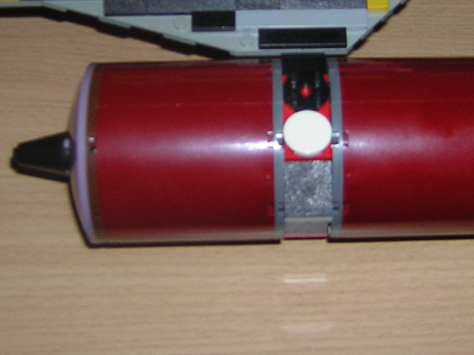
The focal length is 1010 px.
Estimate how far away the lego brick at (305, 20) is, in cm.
37.1
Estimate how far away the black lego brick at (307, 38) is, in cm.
36.7
